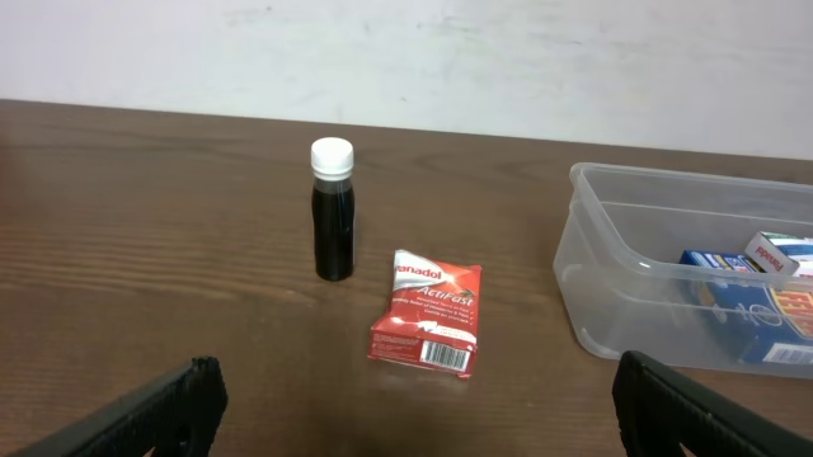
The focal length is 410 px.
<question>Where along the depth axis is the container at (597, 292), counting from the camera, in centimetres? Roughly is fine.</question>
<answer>28 centimetres</answer>
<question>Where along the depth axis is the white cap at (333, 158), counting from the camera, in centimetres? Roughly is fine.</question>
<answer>28 centimetres</answer>
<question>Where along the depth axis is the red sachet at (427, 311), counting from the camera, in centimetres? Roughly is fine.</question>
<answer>28 centimetres</answer>
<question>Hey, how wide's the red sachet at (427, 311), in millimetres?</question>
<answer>62 millimetres</answer>
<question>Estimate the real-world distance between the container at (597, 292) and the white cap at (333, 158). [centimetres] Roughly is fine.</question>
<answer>20 centimetres</answer>
